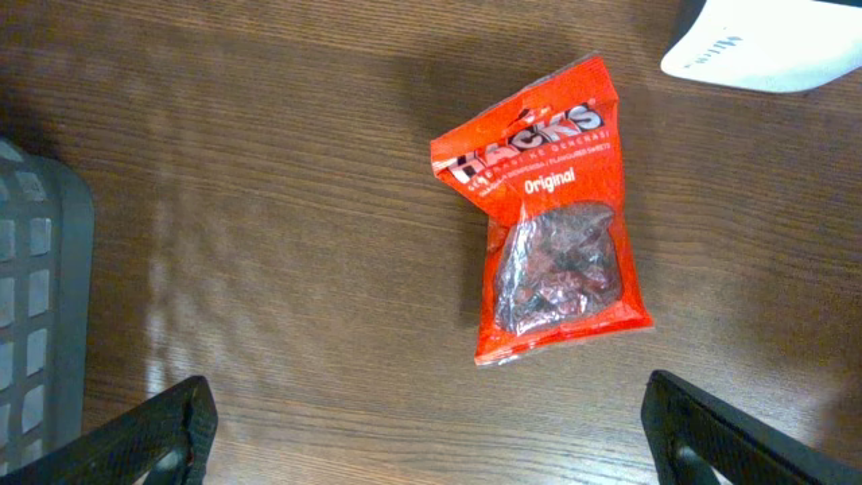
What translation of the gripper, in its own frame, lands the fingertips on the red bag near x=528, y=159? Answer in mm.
49 mm to the right / 13 mm up / 145 mm forward

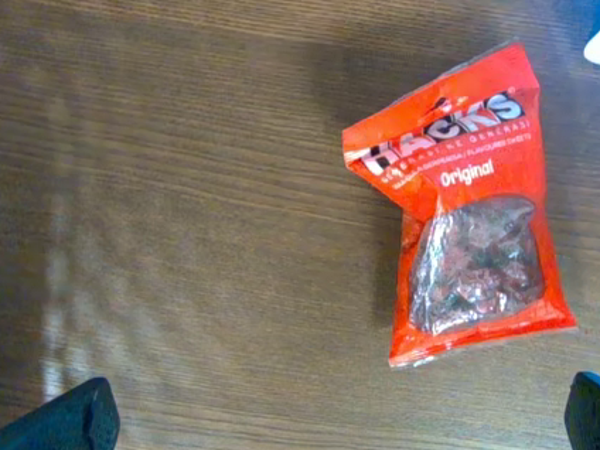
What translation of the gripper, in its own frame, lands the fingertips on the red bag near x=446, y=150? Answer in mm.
50 mm to the right / 12 mm up / 150 mm forward

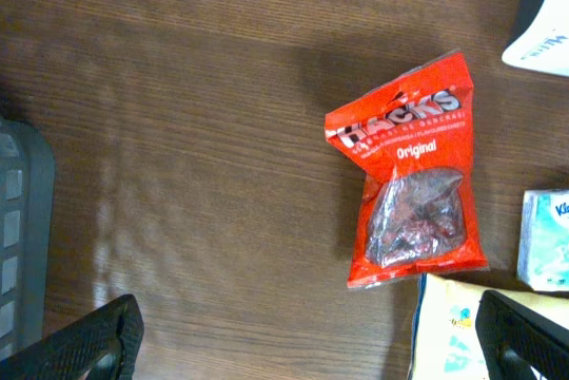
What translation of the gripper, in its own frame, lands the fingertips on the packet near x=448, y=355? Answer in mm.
105 mm to the right / 155 mm down / 107 mm forward

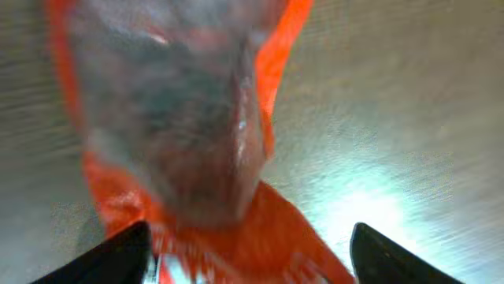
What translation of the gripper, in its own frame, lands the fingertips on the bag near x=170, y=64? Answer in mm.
35 mm to the left / 55 mm up / 44 mm forward

